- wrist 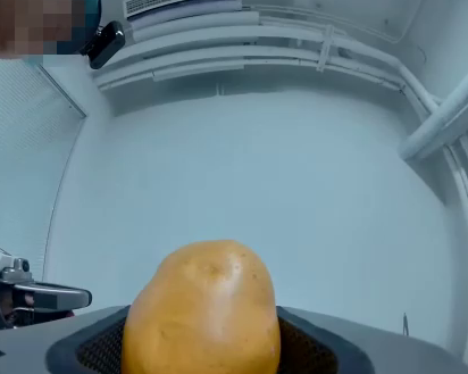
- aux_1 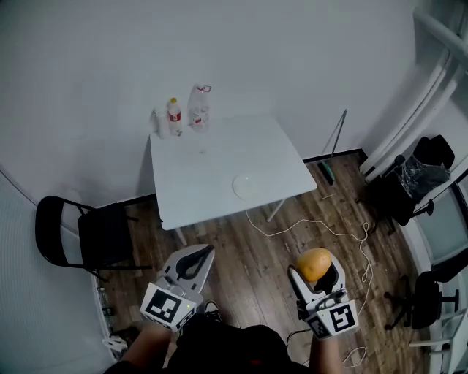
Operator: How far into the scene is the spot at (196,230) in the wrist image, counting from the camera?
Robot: 39.7 in
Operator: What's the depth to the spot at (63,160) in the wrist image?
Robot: 36.1 in
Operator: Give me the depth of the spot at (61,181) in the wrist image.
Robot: 34.7 in
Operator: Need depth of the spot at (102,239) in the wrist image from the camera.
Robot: 37.7 in
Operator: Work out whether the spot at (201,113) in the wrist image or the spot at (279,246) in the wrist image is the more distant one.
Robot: the spot at (201,113) in the wrist image
